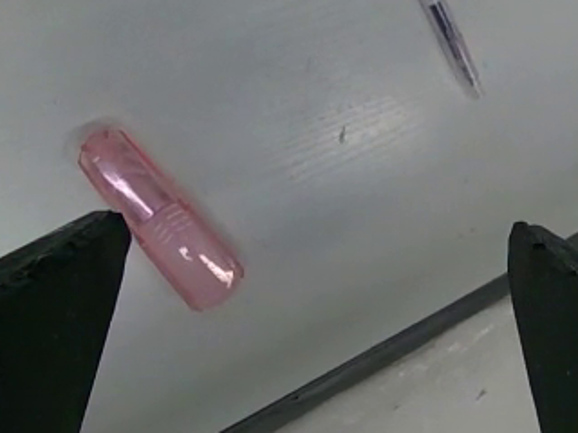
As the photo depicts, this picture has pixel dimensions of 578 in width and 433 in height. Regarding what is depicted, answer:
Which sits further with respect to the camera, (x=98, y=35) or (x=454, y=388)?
(x=454, y=388)

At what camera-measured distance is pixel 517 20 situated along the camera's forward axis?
322 millimetres

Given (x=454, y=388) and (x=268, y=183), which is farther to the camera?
(x=454, y=388)

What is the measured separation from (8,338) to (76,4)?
17.4 centimetres

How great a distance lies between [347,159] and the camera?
0.312 meters

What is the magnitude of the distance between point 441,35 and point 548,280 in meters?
0.211

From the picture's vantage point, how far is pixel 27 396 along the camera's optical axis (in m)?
0.113

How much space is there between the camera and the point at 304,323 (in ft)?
1.089

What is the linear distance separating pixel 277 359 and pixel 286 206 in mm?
74

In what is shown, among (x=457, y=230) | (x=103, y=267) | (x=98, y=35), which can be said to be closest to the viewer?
(x=103, y=267)

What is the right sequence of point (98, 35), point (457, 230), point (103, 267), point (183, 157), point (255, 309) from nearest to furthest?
1. point (103, 267)
2. point (98, 35)
3. point (183, 157)
4. point (255, 309)
5. point (457, 230)

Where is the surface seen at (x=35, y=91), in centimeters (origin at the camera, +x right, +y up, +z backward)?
(-8.9, 4.5, -25.4)

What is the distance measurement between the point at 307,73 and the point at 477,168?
105mm

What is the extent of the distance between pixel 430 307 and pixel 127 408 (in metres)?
0.151

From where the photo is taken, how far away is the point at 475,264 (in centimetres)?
36.1

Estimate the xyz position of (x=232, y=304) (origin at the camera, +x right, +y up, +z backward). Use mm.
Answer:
(-24, -37, -313)

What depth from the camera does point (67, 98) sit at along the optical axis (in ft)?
0.851

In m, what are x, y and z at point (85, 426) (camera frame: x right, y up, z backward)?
(-0.083, -0.086, -0.306)

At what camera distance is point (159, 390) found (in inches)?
12.36

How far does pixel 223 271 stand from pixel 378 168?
84 millimetres

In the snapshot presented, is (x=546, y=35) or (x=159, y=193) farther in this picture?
(x=546, y=35)

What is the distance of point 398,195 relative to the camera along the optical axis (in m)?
0.328

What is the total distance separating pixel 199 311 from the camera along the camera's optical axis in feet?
0.977
